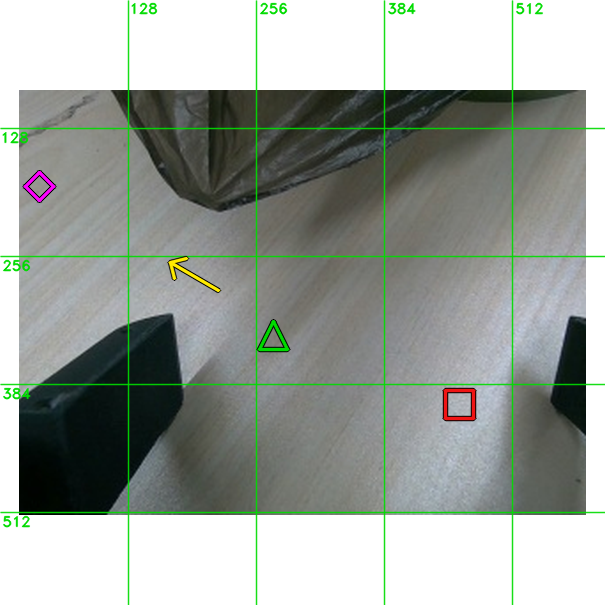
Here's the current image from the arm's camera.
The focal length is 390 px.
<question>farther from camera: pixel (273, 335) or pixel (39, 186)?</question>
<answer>pixel (39, 186)</answer>
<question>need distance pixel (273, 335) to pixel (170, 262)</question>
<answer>4cm</answer>
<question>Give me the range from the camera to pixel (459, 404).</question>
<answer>9cm</answer>
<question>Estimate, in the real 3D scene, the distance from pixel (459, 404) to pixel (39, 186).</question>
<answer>15cm</answer>
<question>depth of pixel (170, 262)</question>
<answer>12cm</answer>
